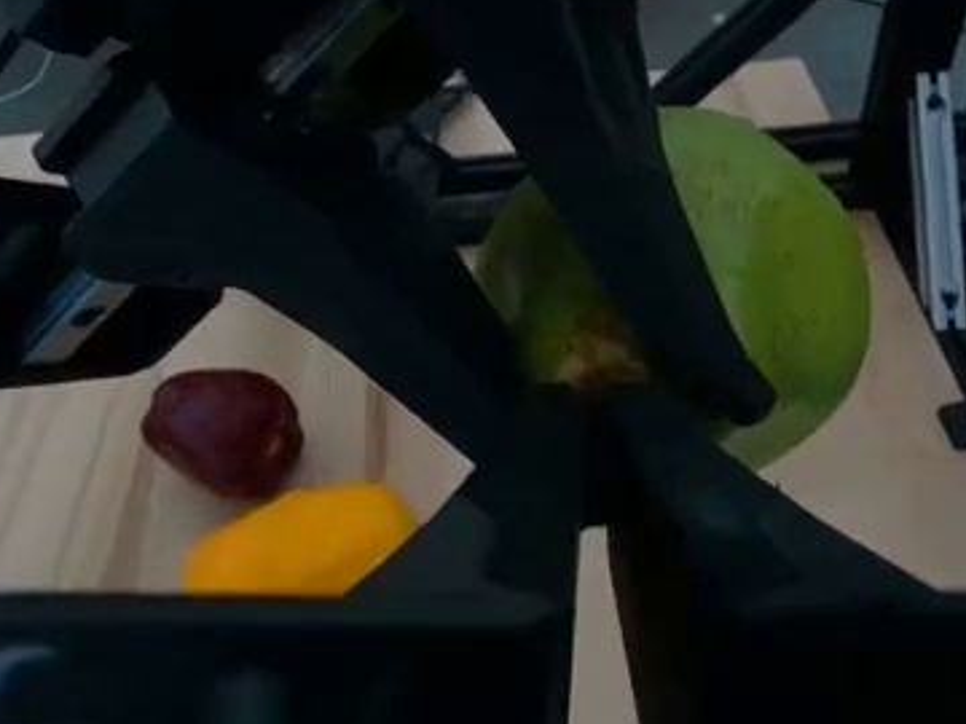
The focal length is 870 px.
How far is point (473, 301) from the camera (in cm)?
13.4
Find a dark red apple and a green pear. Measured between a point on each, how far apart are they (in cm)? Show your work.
Dark red apple: pixel (221, 427), depth: about 44.6 cm
Green pear: pixel (774, 226), depth: about 12.8 cm
Offset in the image plane: about 20.8 cm
Depth offset = 44.6 - 12.8 = 31.8 cm
Total distance = sqrt(offset in the image plane^2 + depth offset^2) = sqrt(20.8^2 + 31.8^2) = 38.0 cm
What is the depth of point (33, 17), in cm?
11.9
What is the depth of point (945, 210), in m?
0.52
